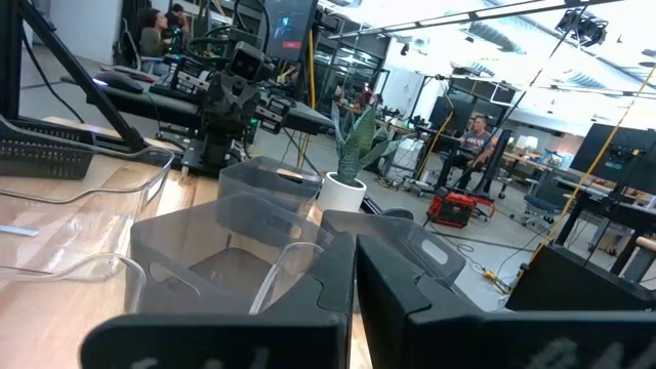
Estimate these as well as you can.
Going straight from the grey basket located at 236,246 to the point at 359,186 covers 0.35 m.
Going straight from the point at 41,37 to the point at 451,195 covers 3.54 m.
Going straight from the point at 577,97 to the point at 514,36 covers 1.23 m.
Going straight from the point at 434,168 to the point at 179,193 covers 4.05 m.
The grey basket located at 236,246 is at a depth of 0.48 m.
For the point at 514,36 versus the point at 41,37, closer to the camera is the point at 41,37.
From the lens, the point at 359,186 is about 0.75 m away.
Between the point at 434,168 and the point at 179,193, the one more in the foreground is the point at 179,193.
